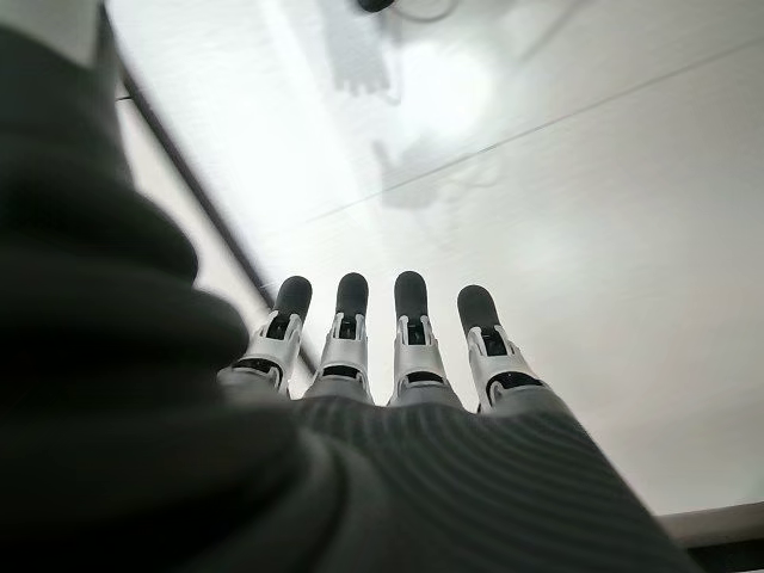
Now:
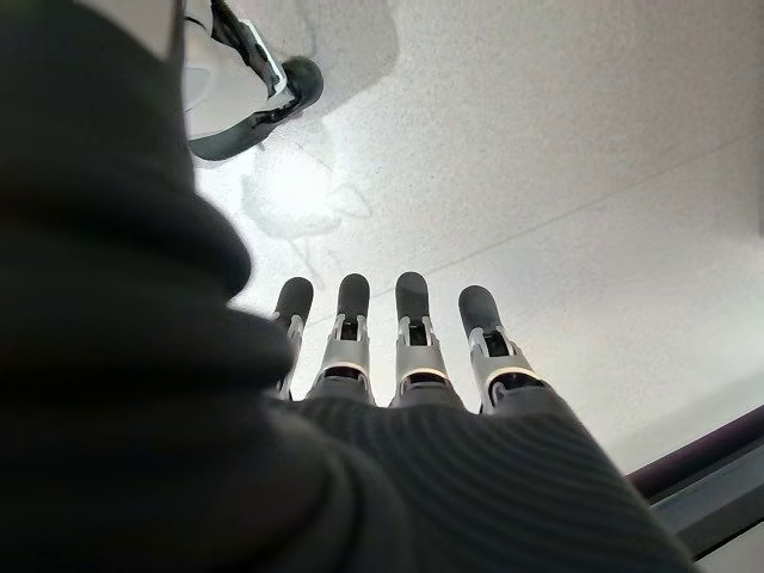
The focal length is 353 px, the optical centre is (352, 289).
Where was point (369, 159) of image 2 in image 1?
out of view
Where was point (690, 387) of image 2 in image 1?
out of view
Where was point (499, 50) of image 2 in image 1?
out of view
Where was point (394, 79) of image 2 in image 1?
out of view
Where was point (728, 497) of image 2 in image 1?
out of view
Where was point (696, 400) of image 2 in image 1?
out of view
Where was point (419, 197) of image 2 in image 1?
out of view
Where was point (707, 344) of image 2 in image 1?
out of view
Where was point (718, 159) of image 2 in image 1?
out of view
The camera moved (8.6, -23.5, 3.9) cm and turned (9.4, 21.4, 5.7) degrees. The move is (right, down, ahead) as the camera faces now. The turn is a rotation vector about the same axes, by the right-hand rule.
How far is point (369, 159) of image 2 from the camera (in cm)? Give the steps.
Match in image 1: out of view, so can't triangulate
Depth by eye ≈ 48.5 cm
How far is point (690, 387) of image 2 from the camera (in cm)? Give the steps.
Match in image 1: out of view, so can't triangulate
Depth by eye ≈ 79.8 cm
